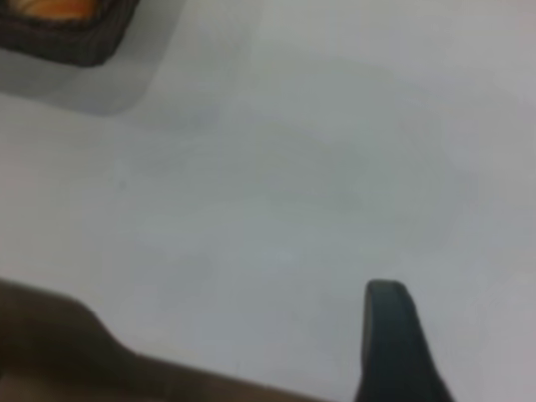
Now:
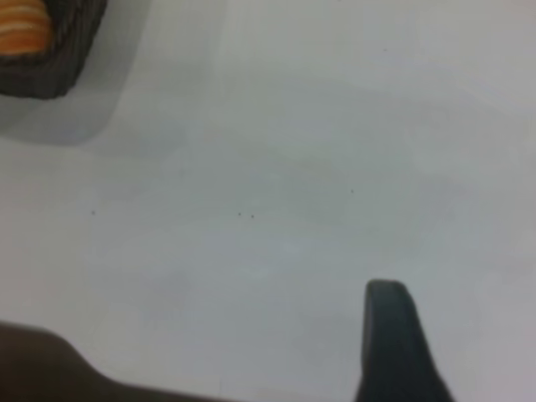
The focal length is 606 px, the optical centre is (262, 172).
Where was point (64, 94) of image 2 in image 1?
[102, 63]
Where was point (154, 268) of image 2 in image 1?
[180, 244]
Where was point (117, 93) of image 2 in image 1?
[155, 66]
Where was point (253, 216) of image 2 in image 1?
[283, 201]
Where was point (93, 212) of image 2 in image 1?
[124, 184]
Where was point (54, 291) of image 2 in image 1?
[81, 258]
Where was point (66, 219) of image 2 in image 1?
[97, 188]
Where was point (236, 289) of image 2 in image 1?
[260, 272]
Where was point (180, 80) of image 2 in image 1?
[219, 57]
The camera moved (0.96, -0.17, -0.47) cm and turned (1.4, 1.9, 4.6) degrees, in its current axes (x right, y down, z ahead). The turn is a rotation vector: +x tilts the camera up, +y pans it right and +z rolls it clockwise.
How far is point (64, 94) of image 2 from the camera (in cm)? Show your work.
Match in image 1: (102, 63)
Lens distortion: small
Corrected for the turn = (102, 63) rotated by (-1.4, -1.9, -4.6) degrees = (73, 91)
Shift in x = 73 − 64 = 9 px, too small to triangulate
Depth by eye ≈ 48.6 cm
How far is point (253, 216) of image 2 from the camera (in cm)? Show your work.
Match in image 1: (283, 201)
Lens distortion: small
Corrected for the turn = (283, 201) rotated by (-1.4, -1.9, -4.6) degrees = (266, 215)
Shift in x = 266 − 253 = 13 px
Pixels from centre = 266 − 262 = 4 px
Depth = (focal length × move right − pixels from centre × move ahead) ÷ shift = (606 × 0.96 − 4 × (-0.47)) ÷ 13 = (581.76 − (-1.88)) ÷ 13 = 583.64 ÷ 13 = 44.9 cm
